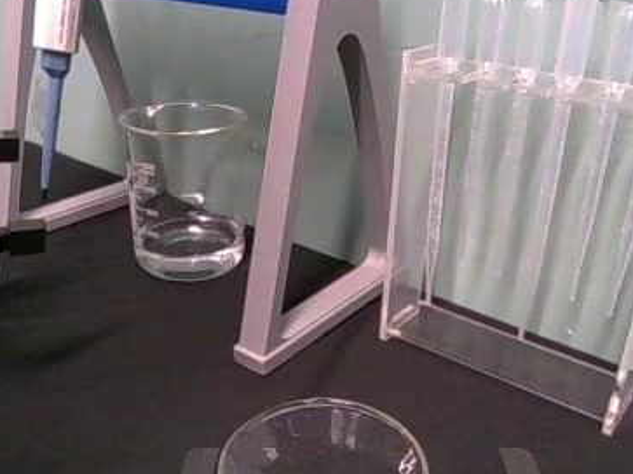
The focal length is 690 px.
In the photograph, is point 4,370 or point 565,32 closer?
point 565,32

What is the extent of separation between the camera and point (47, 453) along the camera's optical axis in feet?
1.170

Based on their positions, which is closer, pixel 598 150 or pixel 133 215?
pixel 598 150

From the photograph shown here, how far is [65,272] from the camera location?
533mm

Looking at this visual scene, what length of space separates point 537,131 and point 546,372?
5.85 inches

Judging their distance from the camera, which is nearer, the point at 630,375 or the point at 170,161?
the point at 630,375

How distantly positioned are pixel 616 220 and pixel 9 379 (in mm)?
375

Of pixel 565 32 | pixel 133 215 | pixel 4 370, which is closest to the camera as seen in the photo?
pixel 565 32

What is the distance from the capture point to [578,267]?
0.428 meters

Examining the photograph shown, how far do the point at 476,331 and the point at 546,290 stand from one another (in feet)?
0.176

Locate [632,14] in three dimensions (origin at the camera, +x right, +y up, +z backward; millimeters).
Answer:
(148, 105, -321)

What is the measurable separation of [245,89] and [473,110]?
230 millimetres

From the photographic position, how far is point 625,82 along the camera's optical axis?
0.340 m

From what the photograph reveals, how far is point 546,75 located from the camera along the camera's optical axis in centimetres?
35.7

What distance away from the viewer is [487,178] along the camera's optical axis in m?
0.447

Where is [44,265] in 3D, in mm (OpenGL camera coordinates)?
(-213, -23, -541)

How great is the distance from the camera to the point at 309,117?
39.1cm

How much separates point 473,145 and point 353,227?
144 millimetres

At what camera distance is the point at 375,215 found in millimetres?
505

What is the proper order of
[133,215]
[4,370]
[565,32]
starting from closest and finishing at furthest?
[565,32] < [4,370] < [133,215]

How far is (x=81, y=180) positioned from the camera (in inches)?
28.24

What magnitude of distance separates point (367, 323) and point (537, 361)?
0.116 m

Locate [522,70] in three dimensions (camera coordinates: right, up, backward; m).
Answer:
(0.110, 0.089, -0.365)
